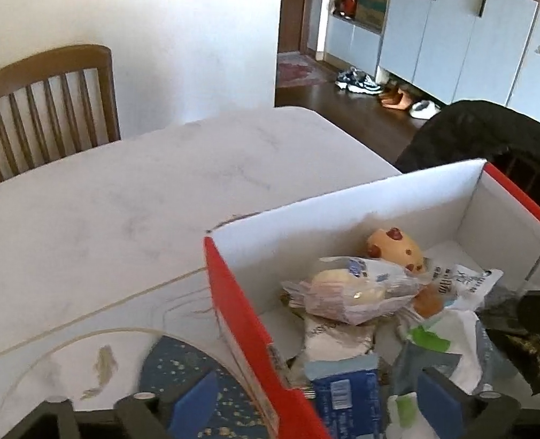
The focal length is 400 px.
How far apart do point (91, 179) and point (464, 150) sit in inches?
24.65

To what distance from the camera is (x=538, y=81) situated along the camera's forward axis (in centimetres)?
148.8

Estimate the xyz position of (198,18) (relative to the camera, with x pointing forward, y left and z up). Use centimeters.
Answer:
(108.9, 22.7, 60.8)

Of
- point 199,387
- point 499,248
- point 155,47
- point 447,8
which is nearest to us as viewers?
point 199,387

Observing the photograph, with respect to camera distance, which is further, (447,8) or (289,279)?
(447,8)

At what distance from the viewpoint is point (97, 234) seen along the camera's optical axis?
413mm

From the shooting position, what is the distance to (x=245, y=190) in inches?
18.59

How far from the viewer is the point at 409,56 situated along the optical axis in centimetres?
221.3

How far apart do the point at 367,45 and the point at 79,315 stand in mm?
2660

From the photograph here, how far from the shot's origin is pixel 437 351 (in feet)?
0.810

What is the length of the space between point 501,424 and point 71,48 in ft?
3.765

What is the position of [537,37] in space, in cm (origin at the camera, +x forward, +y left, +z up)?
(141.0, -117.7, 90.6)

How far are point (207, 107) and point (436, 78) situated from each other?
146.3 centimetres

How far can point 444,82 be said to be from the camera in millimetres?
2037

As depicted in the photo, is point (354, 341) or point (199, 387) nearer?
point (199, 387)

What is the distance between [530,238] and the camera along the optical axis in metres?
0.309

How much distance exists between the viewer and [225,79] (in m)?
1.263

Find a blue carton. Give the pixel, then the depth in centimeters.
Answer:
(349,403), 23.3 centimeters
